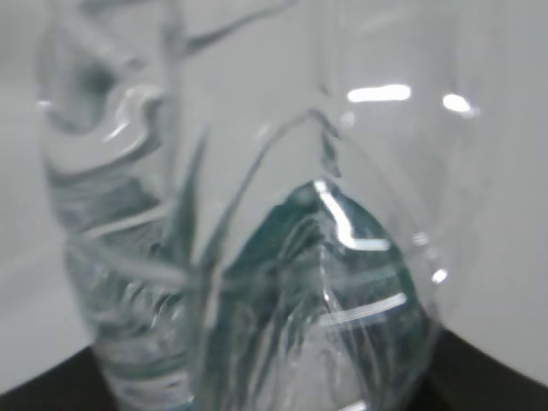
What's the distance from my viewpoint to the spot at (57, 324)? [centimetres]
Somewhere near 22.0 cm.

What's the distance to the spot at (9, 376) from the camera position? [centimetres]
The spot at (9, 376) sits about 19.2 cm away.

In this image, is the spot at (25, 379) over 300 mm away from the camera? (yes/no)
No

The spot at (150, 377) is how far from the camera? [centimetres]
I'd estimate 7.6 cm.

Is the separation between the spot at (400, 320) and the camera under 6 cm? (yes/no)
No

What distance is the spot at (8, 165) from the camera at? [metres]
Looks like 0.185 m.

